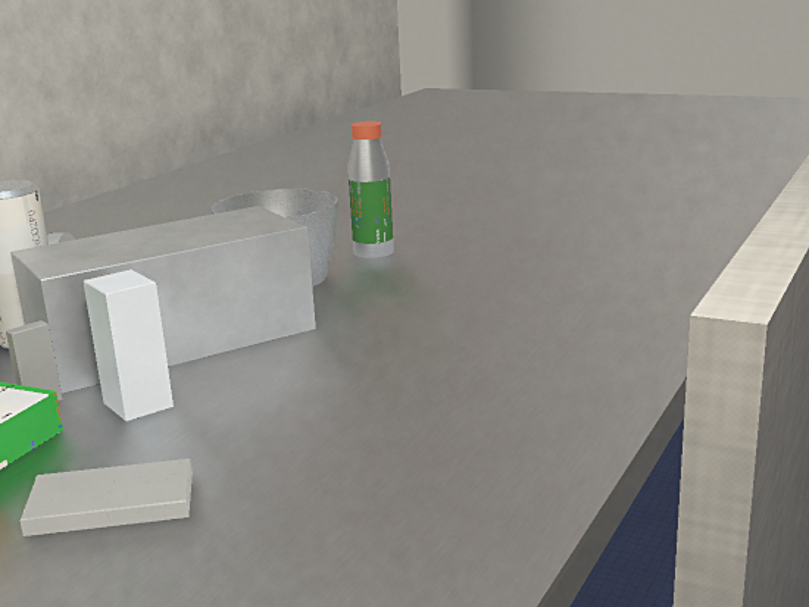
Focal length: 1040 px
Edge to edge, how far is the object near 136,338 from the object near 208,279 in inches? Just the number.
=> 1.4
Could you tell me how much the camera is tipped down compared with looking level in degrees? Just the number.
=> 19
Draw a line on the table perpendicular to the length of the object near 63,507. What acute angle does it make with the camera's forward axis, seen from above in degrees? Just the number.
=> 9
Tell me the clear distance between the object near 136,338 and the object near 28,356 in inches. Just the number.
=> 1.4
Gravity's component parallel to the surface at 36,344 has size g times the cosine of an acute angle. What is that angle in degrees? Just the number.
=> 0
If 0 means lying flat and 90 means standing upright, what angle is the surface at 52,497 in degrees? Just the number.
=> 0
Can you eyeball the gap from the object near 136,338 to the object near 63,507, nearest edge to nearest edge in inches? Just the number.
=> 3.5
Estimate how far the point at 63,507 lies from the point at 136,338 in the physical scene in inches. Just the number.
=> 6.0
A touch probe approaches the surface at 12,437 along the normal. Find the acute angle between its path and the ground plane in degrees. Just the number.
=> 0
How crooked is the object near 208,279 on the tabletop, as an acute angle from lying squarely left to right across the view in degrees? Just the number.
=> 32
